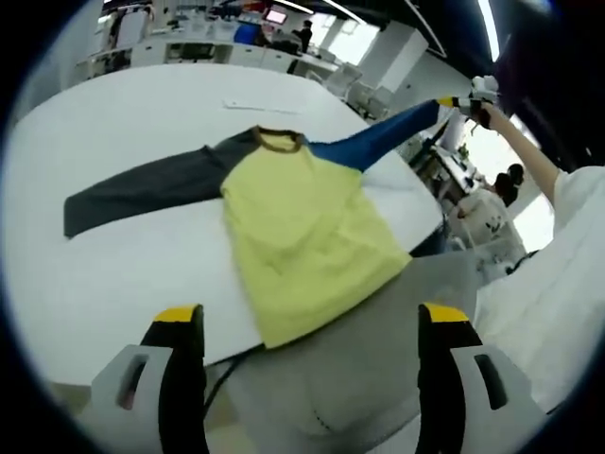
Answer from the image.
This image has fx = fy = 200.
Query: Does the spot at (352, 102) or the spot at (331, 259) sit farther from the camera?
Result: the spot at (352, 102)
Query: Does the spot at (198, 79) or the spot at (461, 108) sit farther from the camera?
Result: the spot at (198, 79)
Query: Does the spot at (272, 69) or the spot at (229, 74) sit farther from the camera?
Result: the spot at (272, 69)
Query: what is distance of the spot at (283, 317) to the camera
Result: around 23.1cm
